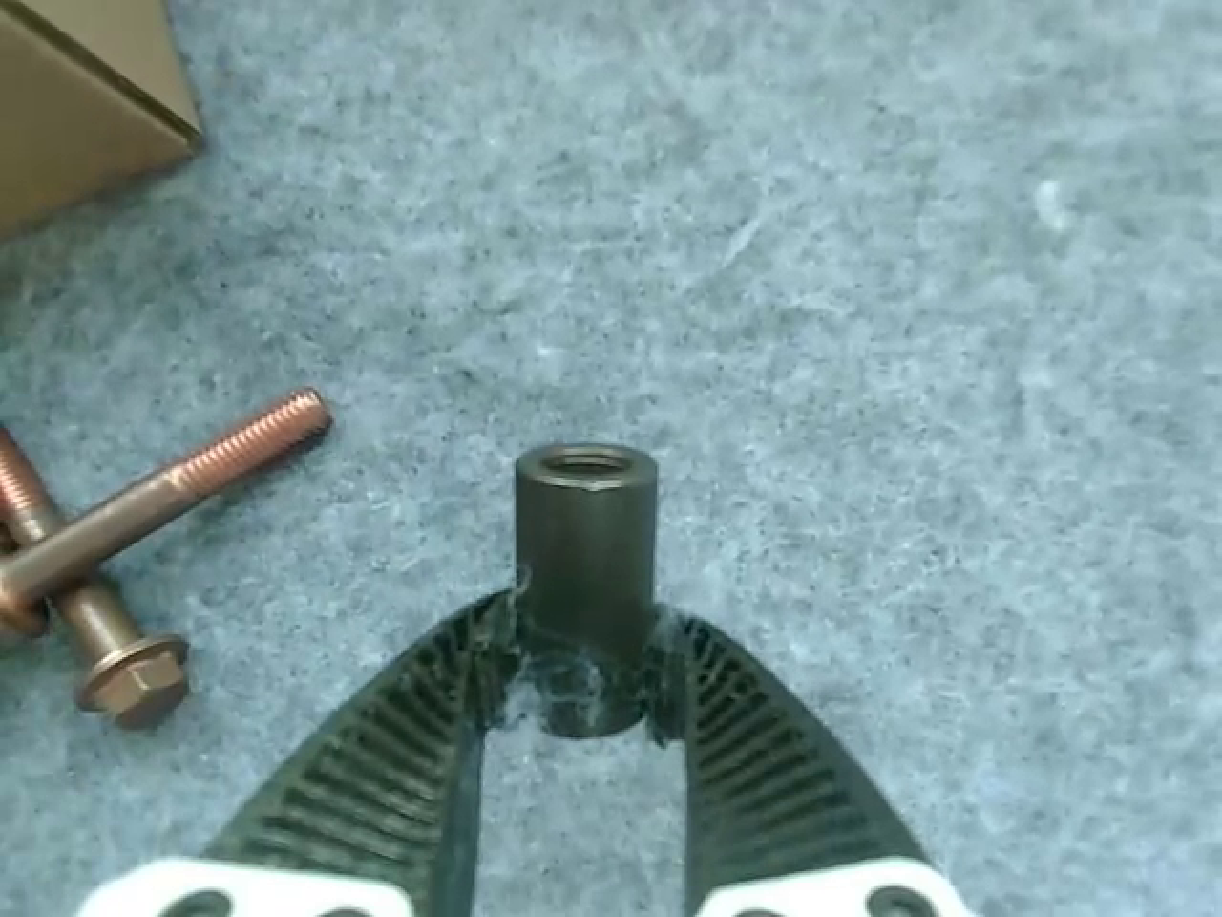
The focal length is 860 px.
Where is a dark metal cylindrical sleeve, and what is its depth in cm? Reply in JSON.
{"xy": [587, 497], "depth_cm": 10.6}
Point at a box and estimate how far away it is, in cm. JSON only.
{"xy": [96, 94], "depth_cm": 15.4}
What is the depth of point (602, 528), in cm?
10.7
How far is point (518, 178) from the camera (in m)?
0.169
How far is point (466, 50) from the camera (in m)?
0.173
